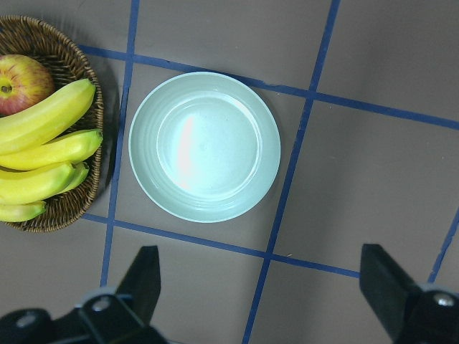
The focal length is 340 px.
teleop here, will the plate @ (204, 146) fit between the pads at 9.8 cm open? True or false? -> False
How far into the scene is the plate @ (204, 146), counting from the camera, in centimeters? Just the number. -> 44.8
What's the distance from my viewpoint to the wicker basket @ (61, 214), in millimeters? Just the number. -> 465
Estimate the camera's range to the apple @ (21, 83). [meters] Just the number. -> 0.379
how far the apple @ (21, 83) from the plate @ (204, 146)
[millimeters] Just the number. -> 224
